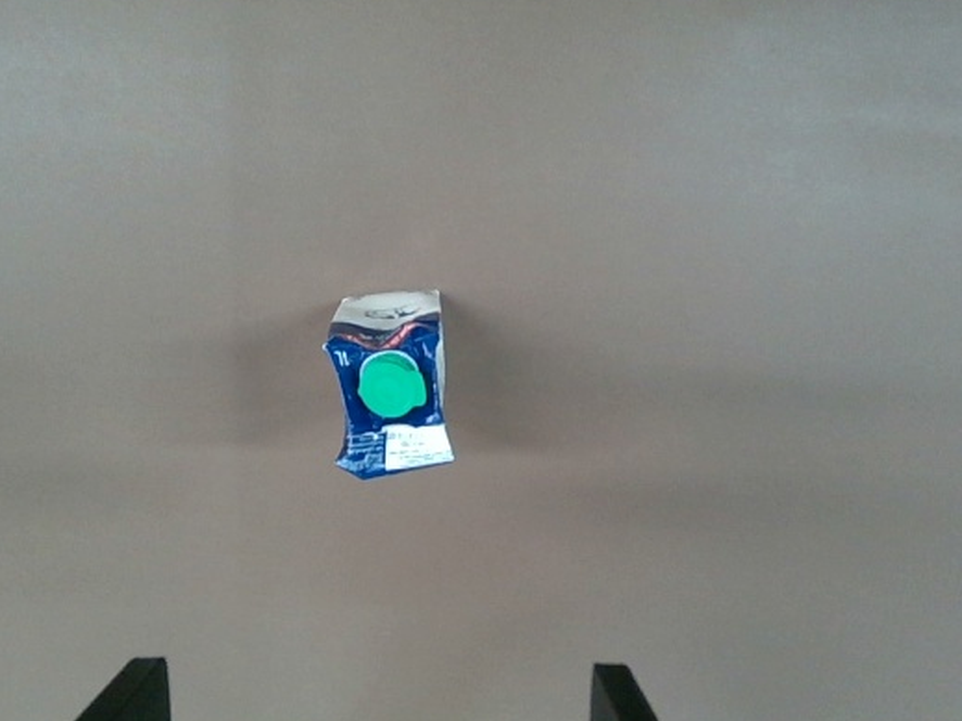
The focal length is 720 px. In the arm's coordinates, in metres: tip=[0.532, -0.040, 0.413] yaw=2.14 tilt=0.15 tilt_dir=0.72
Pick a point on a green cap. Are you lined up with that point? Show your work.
Green cap: pixel (390, 379)
Spot straight below the gripper: (399, 424)
Offset right in the picture ≈ -0.004 m
Offset up in the picture ≈ 0.025 m
Picture right, in the arm's axes = (cos(yaw), sin(yaw)) = (cos(2.14), sin(2.14)) = (-0.539, 0.842)
Picture up, in the arm's axes = (-sin(yaw), cos(yaw)) = (-0.842, -0.539)
Move = offset right × picture right + offset up × picture up = -0.004 × (-0.539, 0.842) + 0.025 × (-0.842, -0.539) = (-0.019, -0.017) m
Goal = tip + move = (0.532, -0.040) + (-0.019, -0.017) = (0.513, -0.057) m
Length of the move = √((-0.019)² + (-0.017)²) = 0.025 m
Lined up (within 0.02 m)? 0.025 ≥ 0.02, so no
